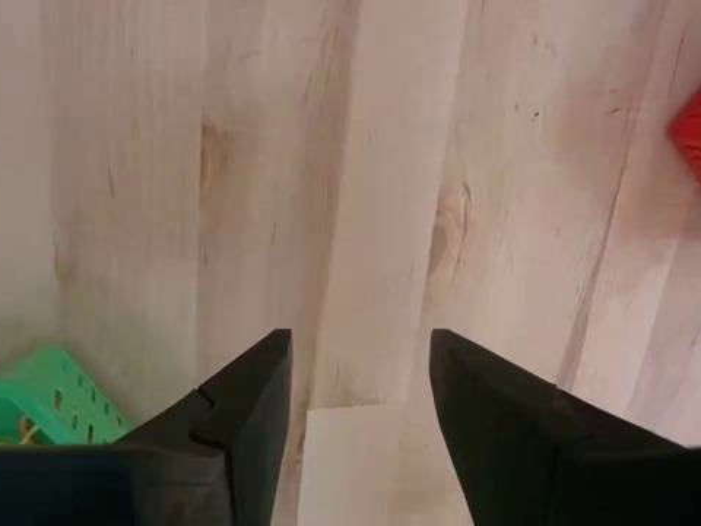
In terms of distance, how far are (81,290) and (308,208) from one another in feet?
0.271

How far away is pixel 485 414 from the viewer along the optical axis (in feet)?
0.269

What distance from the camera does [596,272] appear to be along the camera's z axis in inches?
9.08

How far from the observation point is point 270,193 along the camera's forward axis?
0.167m

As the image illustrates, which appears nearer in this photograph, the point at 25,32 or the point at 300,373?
the point at 25,32

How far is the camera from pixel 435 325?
206mm

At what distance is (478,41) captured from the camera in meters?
0.179

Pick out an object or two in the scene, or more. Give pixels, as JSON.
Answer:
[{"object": "green basket", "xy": [8, 409]}]

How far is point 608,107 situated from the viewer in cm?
20.7

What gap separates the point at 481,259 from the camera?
205 millimetres

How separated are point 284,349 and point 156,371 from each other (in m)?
0.100

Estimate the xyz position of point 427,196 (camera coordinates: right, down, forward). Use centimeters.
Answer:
(3.0, -2.6, 18.9)

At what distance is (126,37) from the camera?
0.140 meters

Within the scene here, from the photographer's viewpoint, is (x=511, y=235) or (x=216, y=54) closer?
(x=216, y=54)

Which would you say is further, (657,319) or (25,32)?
(657,319)

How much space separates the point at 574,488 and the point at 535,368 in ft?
0.608

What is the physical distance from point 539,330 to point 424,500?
9.9cm

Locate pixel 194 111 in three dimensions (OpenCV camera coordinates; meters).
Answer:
(-0.051, -0.049, 0.152)
